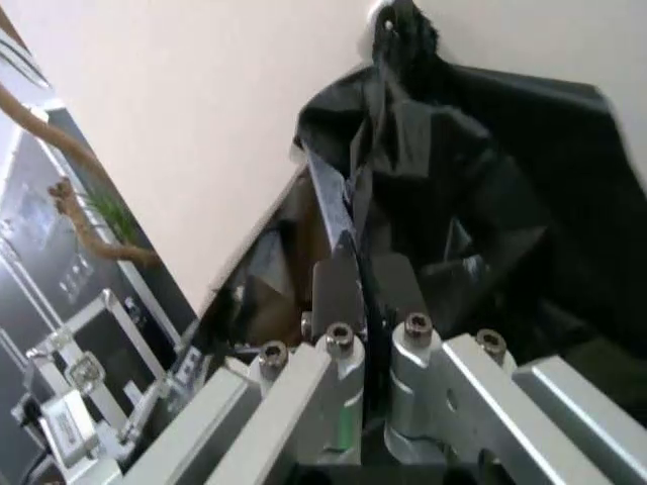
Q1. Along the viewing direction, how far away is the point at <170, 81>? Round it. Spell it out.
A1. Fifty-five centimetres

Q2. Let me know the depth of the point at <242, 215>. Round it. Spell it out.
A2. Fifty-nine centimetres

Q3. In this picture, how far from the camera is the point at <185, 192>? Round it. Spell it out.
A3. Sixty-three centimetres

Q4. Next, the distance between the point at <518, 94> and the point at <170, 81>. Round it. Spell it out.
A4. Fifty-two centimetres

